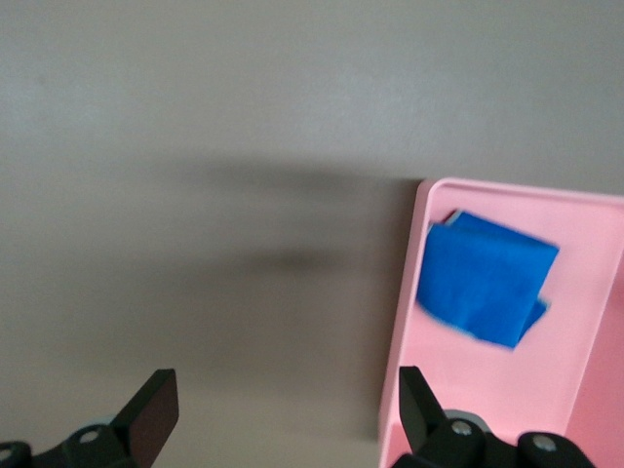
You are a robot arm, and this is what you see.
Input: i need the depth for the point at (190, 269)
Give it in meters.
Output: 0.450 m
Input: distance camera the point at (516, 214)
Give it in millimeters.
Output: 402 mm
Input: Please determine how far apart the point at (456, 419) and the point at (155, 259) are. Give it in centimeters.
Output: 41.4 cm
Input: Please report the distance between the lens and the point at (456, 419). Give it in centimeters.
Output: 10.8 cm
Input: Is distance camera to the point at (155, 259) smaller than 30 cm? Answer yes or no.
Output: no
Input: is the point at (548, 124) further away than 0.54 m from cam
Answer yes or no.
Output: no
